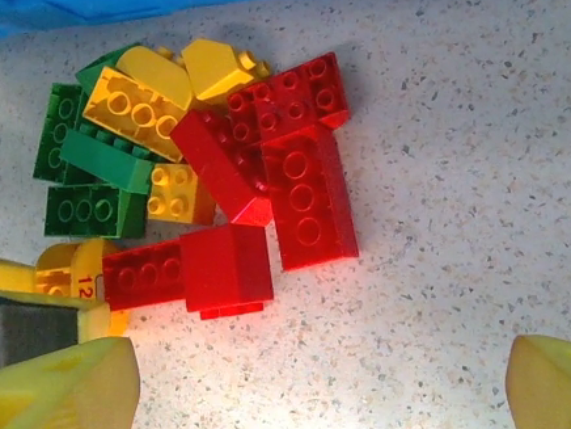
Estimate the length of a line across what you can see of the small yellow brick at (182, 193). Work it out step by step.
True size ≈ 3.0 cm
Edges: (179, 222), (185, 166)
Apparent size = √((185 - 179)² + (222 - 166)²) = 56 px
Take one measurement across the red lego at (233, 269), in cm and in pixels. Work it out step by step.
True size ≈ 4.1 cm
Edges: (184, 276), (269, 264)
Apparent size = √((269 - 184)² + (276 - 264)²) = 86 px
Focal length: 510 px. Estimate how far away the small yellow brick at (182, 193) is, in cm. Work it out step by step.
Distance = focal length × true size / apparent size = 510 × 3.0 / 56 = 27.3 cm
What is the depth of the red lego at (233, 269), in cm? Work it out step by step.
Distance = focal length × true size / apparent size = 510 × 4.1 / 86 = 24.3 cm
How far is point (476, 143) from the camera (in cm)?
23.0
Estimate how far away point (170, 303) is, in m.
0.29
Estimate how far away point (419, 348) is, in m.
0.23
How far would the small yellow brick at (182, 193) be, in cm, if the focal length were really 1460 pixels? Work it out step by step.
Distance = focal length × true size / apparent size = 1460 × 3.0 / 56 = 78.2 cm
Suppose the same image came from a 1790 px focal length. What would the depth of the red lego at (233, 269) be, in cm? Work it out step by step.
Distance = focal length × true size / apparent size = 1790 × 4.1 / 86 = 85.3 cm
